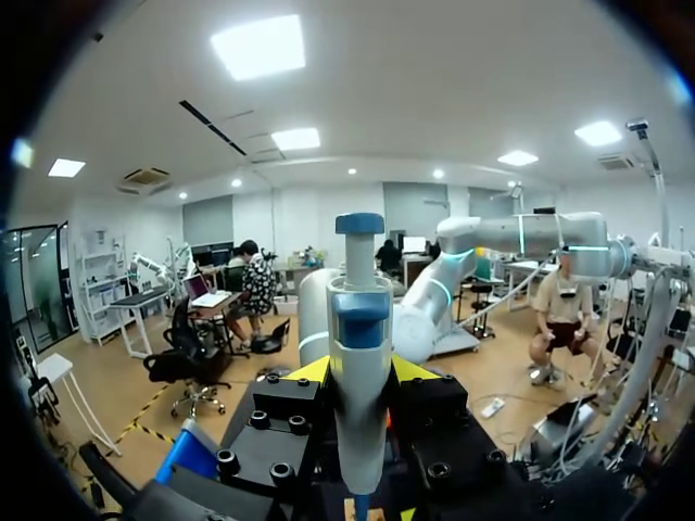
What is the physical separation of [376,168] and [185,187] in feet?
12.405

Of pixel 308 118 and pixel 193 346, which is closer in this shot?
pixel 193 346

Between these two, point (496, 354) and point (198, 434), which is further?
point (496, 354)

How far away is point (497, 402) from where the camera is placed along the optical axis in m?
1.310

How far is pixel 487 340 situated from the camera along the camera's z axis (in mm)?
2388

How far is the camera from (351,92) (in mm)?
1708

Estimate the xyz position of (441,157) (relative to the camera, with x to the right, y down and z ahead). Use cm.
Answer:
(151.9, -209.1, 367.6)

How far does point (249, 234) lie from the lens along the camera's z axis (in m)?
5.034

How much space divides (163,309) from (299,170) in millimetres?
3682

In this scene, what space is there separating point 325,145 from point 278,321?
2.758 m

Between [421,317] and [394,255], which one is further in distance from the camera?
[394,255]

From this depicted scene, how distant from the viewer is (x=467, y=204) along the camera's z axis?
5.556 meters

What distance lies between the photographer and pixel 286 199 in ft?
16.211

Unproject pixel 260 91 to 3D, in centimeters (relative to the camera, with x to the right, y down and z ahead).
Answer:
(-87.7, -160.4, 144.2)

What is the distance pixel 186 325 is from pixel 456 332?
270.9 centimetres

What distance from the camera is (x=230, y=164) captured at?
3.116 m

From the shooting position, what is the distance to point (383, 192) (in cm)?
529.5

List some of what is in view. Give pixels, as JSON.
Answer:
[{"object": "white-and-blue pipette", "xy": [358, 359]}]
